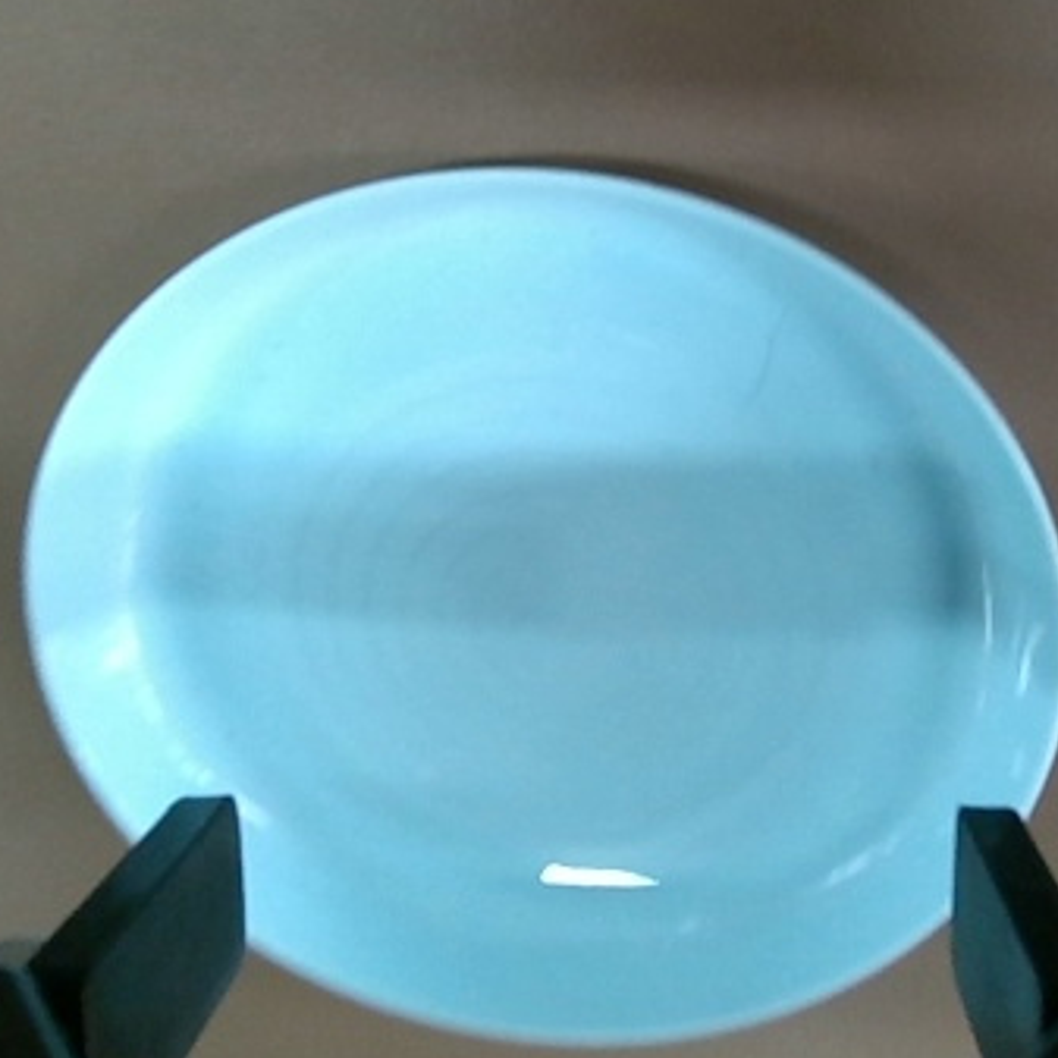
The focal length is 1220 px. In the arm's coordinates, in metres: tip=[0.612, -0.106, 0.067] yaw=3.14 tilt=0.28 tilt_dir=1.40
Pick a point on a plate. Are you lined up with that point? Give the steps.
Plate: pixel (541, 594)
Where the gripper would land: (644, 571)
Offset right in the picture ≈ -0.020 m
Offset up in the picture ≈ -0.005 m
Picture right, in the arm's axes = (cos(yaw), sin(yaw)) = (cos(3.14), sin(3.14)) = (-1.000, 0.002)
Picture up, in the arm's axes = (-sin(yaw), cos(yaw)) = (-0.002, -1.000)
Move = offset right × picture right + offset up × picture up = -0.020 × (-1.000, 0.002) + (-0.005) × (-0.002, -1.000) = (0.020, 0.005) m
Target = tip + move = (0.612, -0.106) + (0.020, 0.005) = (0.632, -0.101) m
Length of the move = √(0.020² + 0.005²) = 0.021 m
Lined up (within 0.02 m)? 0.021 ≥ 0.02, so no
